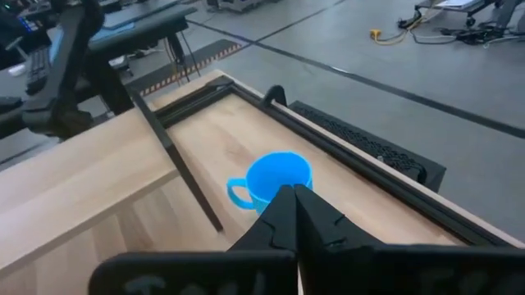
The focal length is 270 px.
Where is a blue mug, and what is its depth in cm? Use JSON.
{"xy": [272, 180], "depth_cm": 38.2}
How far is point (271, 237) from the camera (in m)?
0.06
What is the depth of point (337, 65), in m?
2.42
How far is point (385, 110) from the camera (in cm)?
184.0
